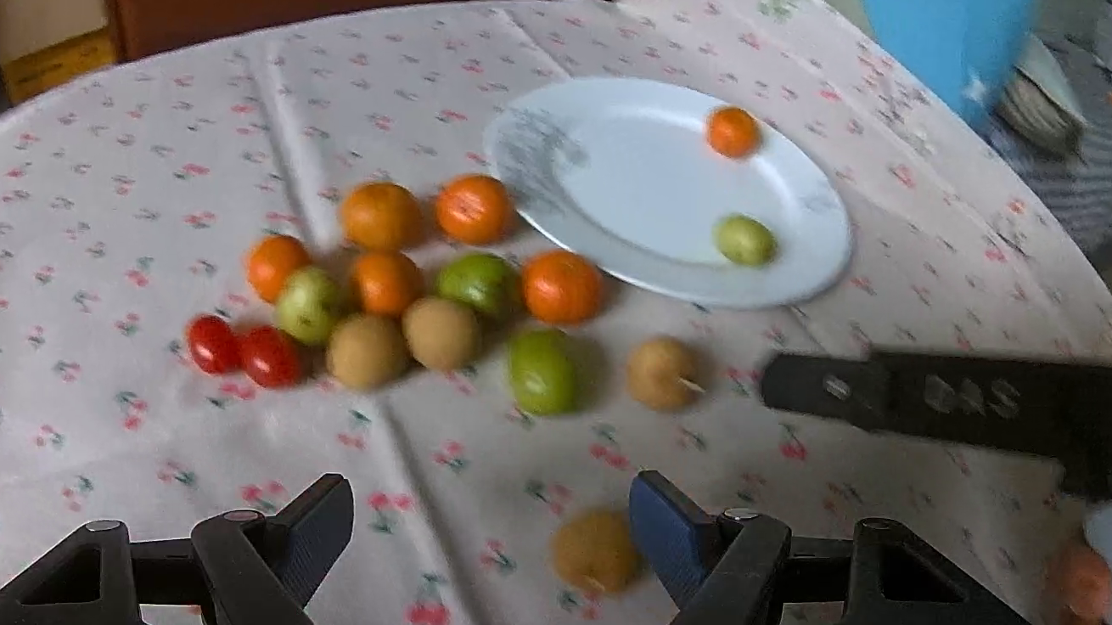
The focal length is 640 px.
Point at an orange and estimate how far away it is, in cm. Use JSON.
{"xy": [561, 287], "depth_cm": 25.2}
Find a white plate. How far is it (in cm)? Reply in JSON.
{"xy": [609, 165], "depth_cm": 34.3}
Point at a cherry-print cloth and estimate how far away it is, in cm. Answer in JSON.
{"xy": [47, 402], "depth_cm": 21.3}
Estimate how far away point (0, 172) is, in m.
0.303
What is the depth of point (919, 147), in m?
0.329
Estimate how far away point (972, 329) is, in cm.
29.0
